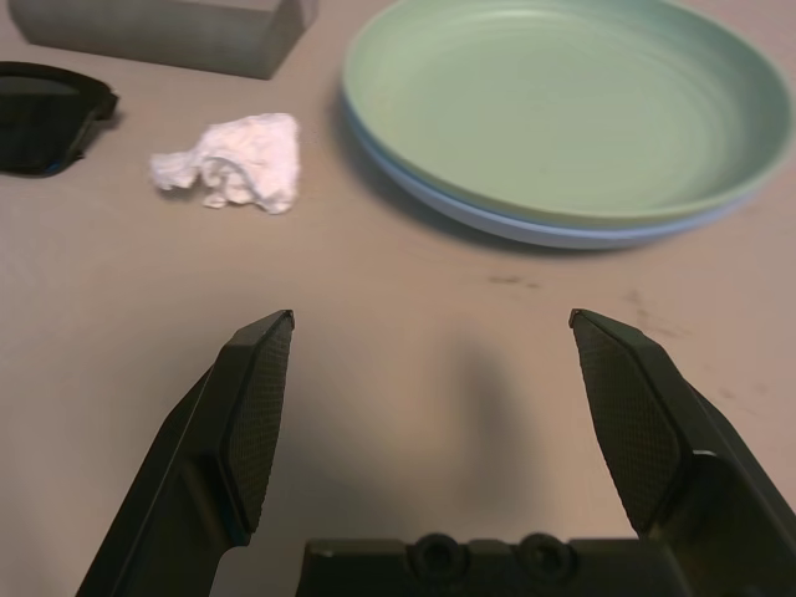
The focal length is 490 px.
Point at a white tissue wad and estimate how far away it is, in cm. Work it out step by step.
Location: (244, 158)
Opposite edges: (151, 163), (299, 163)
Apparent size = 299 − 151 = 148 px
Physical size ≈ 6.8 cm
Distance from the camera = focal length × physical size ÷ apparent size = 490 × 6.8 ÷ 148 = 22.5 cm
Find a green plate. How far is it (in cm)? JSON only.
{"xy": [562, 112], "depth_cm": 24.8}
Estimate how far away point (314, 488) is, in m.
0.154
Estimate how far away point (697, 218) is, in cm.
17.9
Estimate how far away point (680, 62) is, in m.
0.253
